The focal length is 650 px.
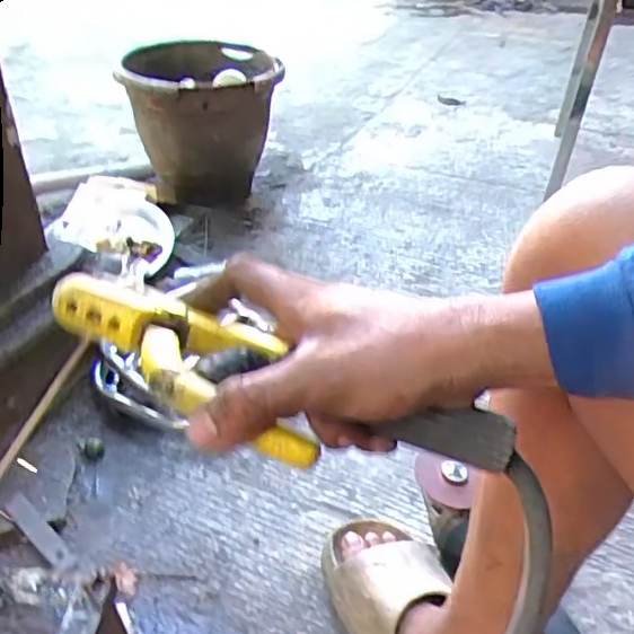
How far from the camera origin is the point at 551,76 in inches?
87.19

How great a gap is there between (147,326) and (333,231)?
109.6 centimetres

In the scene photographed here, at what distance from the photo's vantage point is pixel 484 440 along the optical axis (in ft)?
1.061

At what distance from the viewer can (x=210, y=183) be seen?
1492 millimetres

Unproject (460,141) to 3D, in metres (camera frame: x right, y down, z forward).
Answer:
(0.393, -0.479, 1.783)

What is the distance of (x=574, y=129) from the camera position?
175.1 cm

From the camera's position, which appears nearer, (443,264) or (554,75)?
(443,264)

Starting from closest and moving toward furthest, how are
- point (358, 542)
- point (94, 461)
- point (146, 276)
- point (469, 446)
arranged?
point (469, 446), point (358, 542), point (94, 461), point (146, 276)

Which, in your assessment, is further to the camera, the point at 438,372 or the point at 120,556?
the point at 120,556

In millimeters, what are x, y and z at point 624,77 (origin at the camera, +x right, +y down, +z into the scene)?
(1011, -788, 2146)

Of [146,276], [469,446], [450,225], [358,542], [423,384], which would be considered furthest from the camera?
[450,225]

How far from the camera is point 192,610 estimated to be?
0.734 meters

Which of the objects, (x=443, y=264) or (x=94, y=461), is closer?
(x=94, y=461)

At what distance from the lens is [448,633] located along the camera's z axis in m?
0.567

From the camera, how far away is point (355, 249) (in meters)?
1.353

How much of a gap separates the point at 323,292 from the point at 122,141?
161.6 cm

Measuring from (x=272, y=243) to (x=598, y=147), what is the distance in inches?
37.88

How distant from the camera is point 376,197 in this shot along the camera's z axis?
1.517 meters

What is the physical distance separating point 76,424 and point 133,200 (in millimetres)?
570

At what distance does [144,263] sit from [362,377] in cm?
100.7

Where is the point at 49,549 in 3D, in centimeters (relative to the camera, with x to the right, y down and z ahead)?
(-32.2, 28.0, 78.4)

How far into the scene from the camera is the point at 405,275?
127.4cm

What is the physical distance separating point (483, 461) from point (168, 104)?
1.176m
